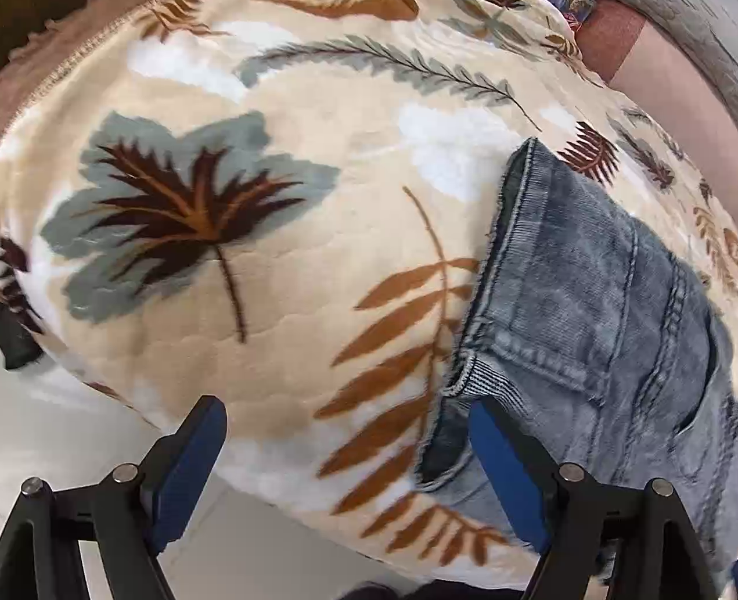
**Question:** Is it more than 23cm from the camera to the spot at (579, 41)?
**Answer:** Yes.

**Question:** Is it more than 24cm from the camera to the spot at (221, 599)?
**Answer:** Yes.

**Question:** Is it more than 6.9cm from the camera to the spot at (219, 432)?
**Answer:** Yes.

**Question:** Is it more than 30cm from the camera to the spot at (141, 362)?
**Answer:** No.

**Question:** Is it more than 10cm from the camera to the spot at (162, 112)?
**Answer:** Yes.

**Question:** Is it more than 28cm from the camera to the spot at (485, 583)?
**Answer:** No.

